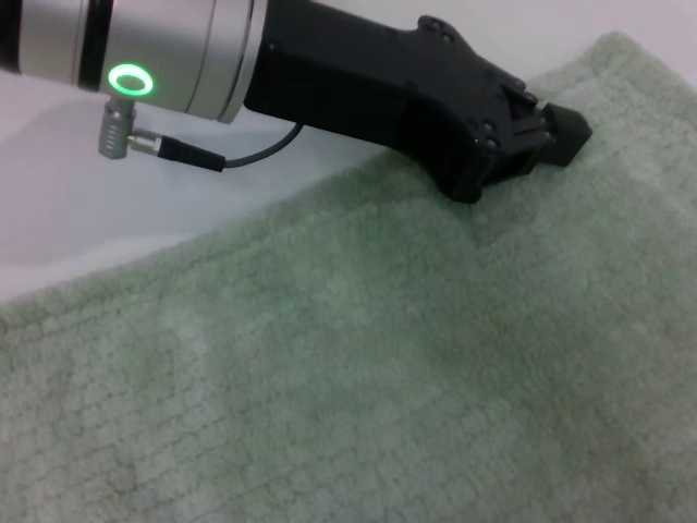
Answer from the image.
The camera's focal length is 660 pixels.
Seen from the camera, the spot at column 567, row 94 lies at a depth of 30.4 cm.
Seen from the camera, the towel at column 359, row 371 lies at a depth of 24.0 cm.
Seen from the camera, the spot at column 48, row 253 lies at a depth of 27.7 cm.
Seen from the camera, the spot at column 205, row 144 lies at a depth of 30.5 cm.
Seen from the camera, the spot at column 598, row 144 lies at a depth of 28.8 cm.
Seen from the camera, the spot at column 652, row 259 lies at a depth of 25.8 cm.
